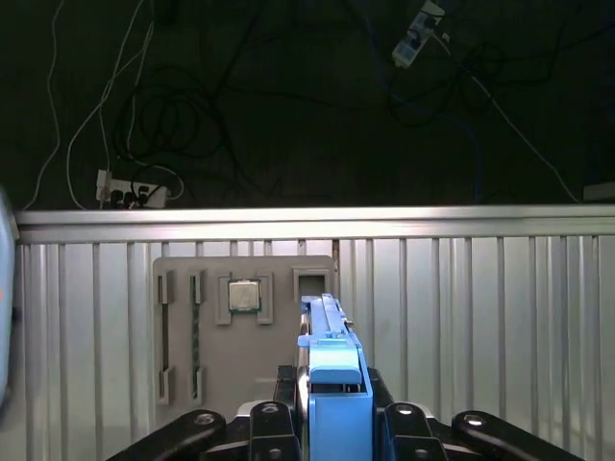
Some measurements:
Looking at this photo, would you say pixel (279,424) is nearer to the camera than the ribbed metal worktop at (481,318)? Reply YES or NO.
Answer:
YES
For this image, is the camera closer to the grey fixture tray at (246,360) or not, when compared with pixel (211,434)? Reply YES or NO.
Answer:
NO
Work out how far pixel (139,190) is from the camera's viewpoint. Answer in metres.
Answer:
1.254 metres
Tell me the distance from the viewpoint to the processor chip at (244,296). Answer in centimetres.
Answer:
42.6 centimetres
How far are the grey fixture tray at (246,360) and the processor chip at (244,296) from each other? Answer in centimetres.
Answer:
7.7 centimetres
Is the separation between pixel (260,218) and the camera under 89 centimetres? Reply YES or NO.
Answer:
YES
